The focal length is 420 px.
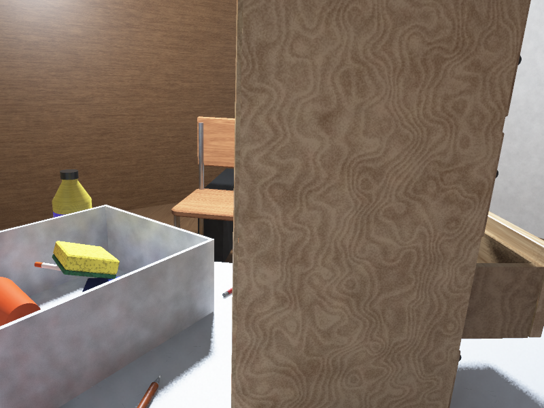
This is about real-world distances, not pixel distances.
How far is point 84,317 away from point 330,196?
310 mm

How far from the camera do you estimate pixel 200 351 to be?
0.56m

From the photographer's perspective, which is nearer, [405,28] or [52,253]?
[405,28]

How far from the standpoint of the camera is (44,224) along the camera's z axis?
0.67 meters

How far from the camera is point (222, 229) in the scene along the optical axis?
7.880 feet

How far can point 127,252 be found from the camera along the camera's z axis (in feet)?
2.45

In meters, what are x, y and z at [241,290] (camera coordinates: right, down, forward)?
(-0.026, 0.073, 0.359)

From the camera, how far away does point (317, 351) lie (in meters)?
0.38

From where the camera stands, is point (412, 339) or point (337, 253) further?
point (412, 339)

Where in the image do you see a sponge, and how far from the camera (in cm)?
(85, 260), 55.3 cm

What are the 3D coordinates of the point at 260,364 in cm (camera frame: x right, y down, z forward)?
(-1.1, 14.6, 38.2)

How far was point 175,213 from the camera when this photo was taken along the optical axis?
1.95 m

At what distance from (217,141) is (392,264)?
1.95 m

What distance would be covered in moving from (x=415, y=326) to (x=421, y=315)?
11mm

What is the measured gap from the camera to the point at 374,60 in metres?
0.31

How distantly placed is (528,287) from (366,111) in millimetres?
241

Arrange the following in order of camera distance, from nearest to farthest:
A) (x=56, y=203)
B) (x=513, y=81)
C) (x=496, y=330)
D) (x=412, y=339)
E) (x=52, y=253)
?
1. (x=513, y=81)
2. (x=412, y=339)
3. (x=496, y=330)
4. (x=52, y=253)
5. (x=56, y=203)

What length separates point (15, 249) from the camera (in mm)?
639
